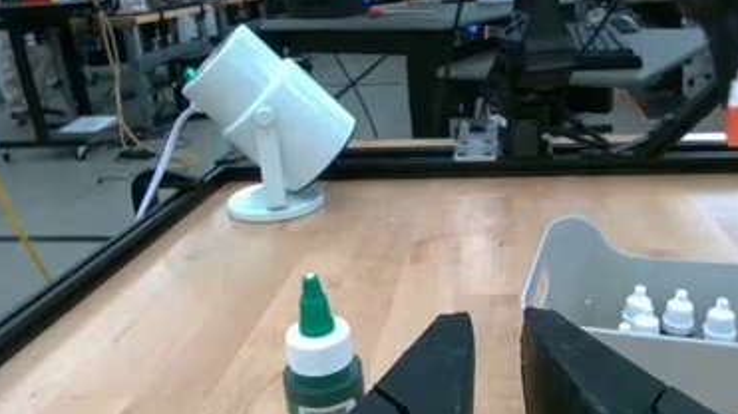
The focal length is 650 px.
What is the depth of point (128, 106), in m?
3.717
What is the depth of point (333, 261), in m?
0.557
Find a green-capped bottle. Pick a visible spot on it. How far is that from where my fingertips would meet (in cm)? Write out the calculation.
Where the fingertips would meet: at (491, 326), depth: about 11.0 cm
Green-capped bottle: at (327, 369), depth: about 26.7 cm
Ahead = object depth - fingertip depth = 26.7 - 11.0 = 15.7 cm
Right of the fingertips: about -5.3 cm
Down from the fingertips: about 4.5 cm
Distance = sqrt(ahead^2 + right^2 + down^2) = sqrt(15.7^2 + (-5.3)^2 + 4.5^2) = 17.2 cm
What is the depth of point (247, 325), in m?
0.464
